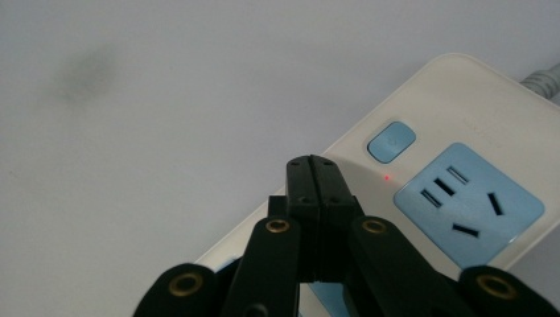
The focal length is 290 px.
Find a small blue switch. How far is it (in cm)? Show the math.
Location: (391, 140)
Edge pixels: (374, 158), (407, 125)
Apparent size = √((407 - 374)² + (158 - 125)²) = 47 px
True size ≈ 1.9 cm
Distance from the camera = focal length · true size / apparent size = 290 · 1.9 / 47 = 11.7 cm
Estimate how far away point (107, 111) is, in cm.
19.8
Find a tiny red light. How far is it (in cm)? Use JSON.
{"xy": [386, 177], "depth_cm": 10.8}
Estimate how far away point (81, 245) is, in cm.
16.5
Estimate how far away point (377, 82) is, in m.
0.153
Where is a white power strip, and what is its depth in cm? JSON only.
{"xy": [462, 132], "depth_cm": 10.6}
